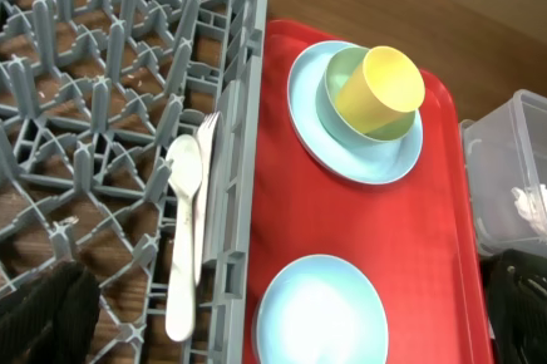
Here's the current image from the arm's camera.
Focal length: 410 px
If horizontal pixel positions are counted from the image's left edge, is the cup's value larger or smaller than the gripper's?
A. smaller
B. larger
B
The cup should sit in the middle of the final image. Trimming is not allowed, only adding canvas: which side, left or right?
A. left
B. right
B
